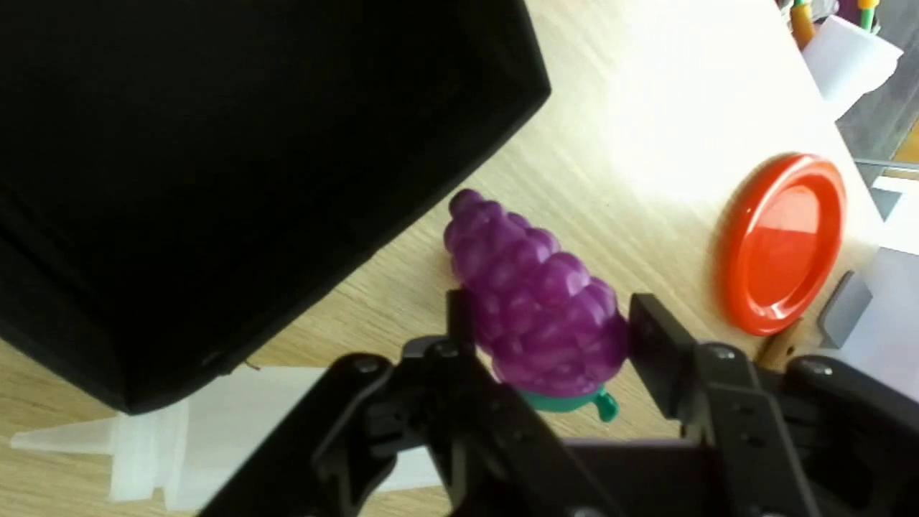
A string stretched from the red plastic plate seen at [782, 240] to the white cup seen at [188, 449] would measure 15.6 in.
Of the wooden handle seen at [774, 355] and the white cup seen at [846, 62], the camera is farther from the white cup.
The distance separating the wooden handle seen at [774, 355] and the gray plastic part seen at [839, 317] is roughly 3.9 in.
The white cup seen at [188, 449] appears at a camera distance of 7.2 in.
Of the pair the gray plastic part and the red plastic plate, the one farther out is the gray plastic part.
